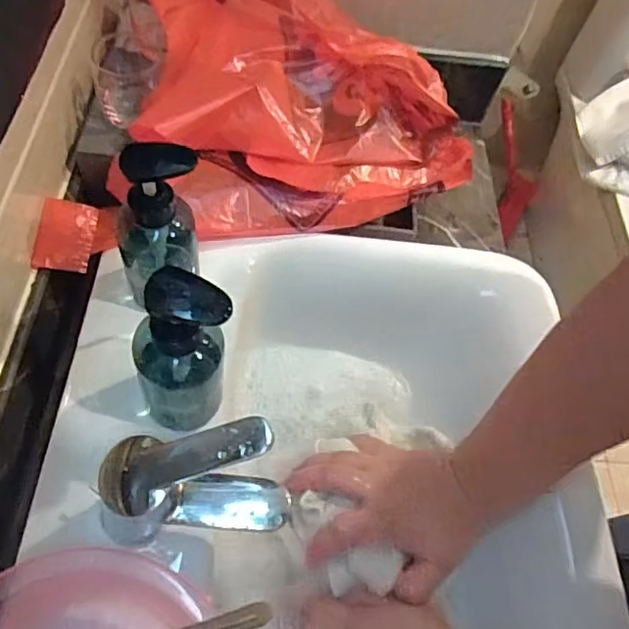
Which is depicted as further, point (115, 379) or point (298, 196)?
point (298, 196)

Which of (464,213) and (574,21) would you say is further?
(574,21)

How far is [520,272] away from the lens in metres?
0.591

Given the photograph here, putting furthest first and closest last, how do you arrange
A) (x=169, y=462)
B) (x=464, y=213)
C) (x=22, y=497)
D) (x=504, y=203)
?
(x=504, y=203)
(x=464, y=213)
(x=22, y=497)
(x=169, y=462)

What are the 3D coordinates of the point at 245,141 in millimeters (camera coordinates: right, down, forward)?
(-69, -173, 550)

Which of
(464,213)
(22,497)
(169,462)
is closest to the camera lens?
(169,462)

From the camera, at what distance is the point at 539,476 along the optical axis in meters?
0.461

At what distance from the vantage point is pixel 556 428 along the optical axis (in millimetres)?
454

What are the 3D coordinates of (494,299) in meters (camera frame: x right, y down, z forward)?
(0.173, -0.019, 0.584)

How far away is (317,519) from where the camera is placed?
49.2cm

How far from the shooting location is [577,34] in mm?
1356

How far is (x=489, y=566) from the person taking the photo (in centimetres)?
54.5

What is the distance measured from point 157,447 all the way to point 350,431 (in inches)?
10.46

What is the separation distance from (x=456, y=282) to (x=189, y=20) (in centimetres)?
38.4

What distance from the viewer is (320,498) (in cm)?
49.6

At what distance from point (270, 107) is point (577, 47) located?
115.7 cm

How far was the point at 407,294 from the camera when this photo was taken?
0.594 metres

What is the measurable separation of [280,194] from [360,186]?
7.9cm

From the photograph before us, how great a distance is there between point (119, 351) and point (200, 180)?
6.97 inches

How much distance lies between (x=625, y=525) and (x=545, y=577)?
182 mm

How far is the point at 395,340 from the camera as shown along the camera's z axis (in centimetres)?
59.4

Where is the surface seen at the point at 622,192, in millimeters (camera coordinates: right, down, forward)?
(597, -248, 1171)

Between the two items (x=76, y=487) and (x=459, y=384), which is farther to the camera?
(x=459, y=384)
